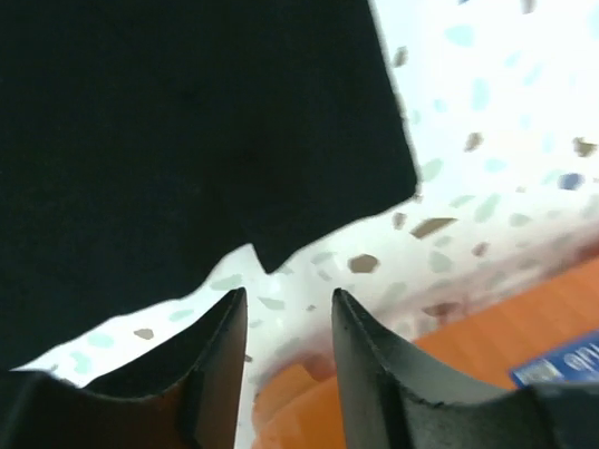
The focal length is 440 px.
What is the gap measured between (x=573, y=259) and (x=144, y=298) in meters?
0.287

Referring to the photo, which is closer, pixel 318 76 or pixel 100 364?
pixel 318 76

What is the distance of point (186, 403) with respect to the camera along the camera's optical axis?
0.064m

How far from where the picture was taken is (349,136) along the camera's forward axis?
0.209 meters

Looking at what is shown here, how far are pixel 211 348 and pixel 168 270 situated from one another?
14.1 centimetres

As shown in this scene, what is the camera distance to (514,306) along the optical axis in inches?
10.10

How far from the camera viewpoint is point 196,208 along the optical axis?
0.682ft

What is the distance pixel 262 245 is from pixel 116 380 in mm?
156

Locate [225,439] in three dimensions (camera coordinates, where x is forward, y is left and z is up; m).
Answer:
(0.099, 0.017, -0.050)

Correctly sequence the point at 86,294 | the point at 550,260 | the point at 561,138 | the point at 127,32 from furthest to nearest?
the point at 550,260 → the point at 561,138 → the point at 86,294 → the point at 127,32

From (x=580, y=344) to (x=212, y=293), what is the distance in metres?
0.196

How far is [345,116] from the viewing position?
0.666ft

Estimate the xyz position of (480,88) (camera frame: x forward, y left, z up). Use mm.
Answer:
(216, -88, 66)

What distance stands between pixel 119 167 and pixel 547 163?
0.229m

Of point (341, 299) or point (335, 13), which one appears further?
point (335, 13)

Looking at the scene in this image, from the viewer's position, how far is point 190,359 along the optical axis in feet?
0.274

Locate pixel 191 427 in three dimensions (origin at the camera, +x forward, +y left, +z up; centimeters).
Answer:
(6.5, 1.7, -3.1)

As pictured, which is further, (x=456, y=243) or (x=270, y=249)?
(x=456, y=243)

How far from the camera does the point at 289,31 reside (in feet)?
0.583

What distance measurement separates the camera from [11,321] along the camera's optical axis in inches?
8.45

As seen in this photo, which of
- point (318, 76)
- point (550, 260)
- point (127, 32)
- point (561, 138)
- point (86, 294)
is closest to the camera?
point (127, 32)

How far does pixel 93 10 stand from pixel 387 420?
0.164 m

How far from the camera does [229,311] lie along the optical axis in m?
0.115
